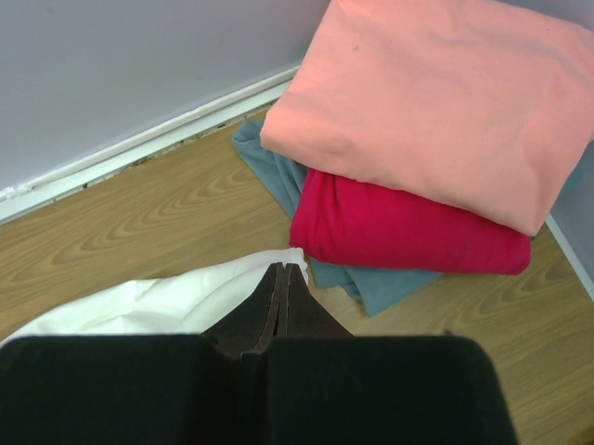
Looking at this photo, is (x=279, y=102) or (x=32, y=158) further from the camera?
(x=32, y=158)

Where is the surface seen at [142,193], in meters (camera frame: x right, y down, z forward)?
(-0.174, -0.034, 0.401)

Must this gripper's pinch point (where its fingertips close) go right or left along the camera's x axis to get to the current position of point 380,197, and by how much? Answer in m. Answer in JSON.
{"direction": "right", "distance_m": 0.072}

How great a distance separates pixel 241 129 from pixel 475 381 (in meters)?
0.386

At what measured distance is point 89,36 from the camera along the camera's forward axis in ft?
0.936

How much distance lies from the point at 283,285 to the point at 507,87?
0.861 feet

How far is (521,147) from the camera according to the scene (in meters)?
0.281

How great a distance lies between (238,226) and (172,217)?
0.073 meters

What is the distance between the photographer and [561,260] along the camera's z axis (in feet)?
1.227

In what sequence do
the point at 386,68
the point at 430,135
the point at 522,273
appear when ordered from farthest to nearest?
the point at 522,273 > the point at 386,68 > the point at 430,135

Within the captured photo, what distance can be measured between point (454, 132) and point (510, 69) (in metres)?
0.072

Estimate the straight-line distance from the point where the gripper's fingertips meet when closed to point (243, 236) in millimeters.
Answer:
246

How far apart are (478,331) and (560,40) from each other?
26.7 cm

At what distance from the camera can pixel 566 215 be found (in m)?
0.397

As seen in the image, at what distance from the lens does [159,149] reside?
425 millimetres

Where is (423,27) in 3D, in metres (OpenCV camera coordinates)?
(0.105, -0.167, 0.305)

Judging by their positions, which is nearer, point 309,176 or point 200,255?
point 309,176

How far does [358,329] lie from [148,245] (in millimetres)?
239

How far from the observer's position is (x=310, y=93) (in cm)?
29.6

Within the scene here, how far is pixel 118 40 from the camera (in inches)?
11.78

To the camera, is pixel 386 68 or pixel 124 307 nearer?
pixel 386 68

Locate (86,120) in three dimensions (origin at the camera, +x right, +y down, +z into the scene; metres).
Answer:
(-0.217, -0.107, 0.368)

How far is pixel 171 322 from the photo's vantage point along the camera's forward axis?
0.313 m

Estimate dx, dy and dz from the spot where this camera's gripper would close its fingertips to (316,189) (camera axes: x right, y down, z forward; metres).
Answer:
(0.020, -0.050, 0.168)

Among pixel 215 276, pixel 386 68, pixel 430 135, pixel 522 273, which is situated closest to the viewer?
pixel 430 135

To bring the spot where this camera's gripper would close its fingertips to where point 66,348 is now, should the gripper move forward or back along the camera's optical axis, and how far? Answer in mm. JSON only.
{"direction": "back", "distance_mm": 115}

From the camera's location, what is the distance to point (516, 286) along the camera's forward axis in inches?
14.60
